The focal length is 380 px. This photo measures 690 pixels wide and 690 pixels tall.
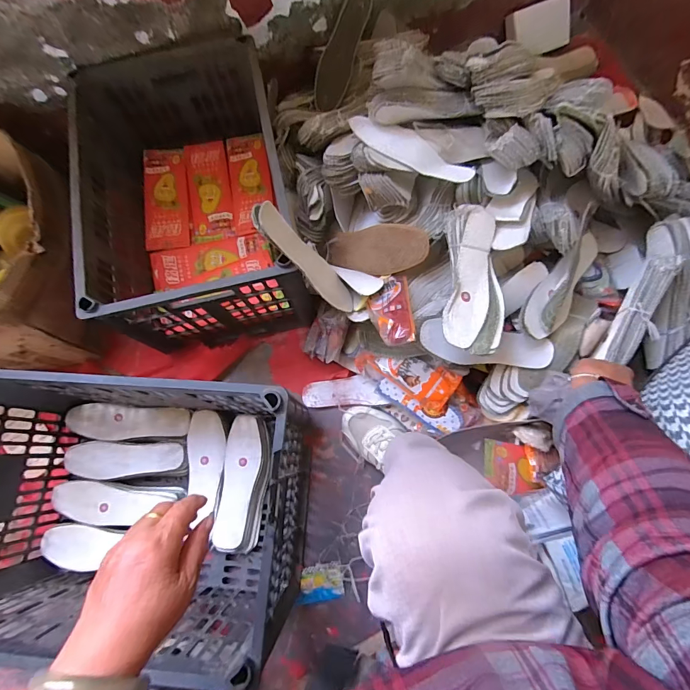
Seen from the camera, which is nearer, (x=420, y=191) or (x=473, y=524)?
(x=473, y=524)

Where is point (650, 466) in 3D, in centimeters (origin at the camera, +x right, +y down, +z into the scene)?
(26.0, 10.3, 32.1)

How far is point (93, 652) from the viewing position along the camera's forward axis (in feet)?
0.860

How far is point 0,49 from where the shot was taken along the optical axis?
61.9 centimetres

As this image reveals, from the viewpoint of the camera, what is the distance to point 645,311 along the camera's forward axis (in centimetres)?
55.8

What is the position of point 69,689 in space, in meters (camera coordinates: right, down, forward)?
(-0.183, 0.229, 0.251)

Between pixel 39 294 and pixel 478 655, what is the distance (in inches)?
30.71

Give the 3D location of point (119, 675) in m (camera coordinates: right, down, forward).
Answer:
(-0.156, 0.229, 0.262)

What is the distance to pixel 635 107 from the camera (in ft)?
2.822

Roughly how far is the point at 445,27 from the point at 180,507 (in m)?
1.162

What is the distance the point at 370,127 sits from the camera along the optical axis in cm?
60.9

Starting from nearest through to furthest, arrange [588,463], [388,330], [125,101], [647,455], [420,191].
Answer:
[647,455] → [588,463] → [388,330] → [420,191] → [125,101]

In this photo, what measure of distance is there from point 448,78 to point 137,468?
86.8 cm

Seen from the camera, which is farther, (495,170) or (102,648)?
(495,170)

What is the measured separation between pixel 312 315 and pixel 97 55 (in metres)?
0.601

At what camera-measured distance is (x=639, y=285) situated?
56.8cm

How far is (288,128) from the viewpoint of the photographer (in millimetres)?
682

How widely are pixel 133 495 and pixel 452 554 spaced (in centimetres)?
68.0

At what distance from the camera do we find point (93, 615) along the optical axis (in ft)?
0.912

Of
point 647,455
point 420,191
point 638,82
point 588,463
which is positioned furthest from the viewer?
point 638,82

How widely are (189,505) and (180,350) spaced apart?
0.526m

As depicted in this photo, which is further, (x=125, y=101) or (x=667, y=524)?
(x=125, y=101)

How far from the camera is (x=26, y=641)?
475 millimetres
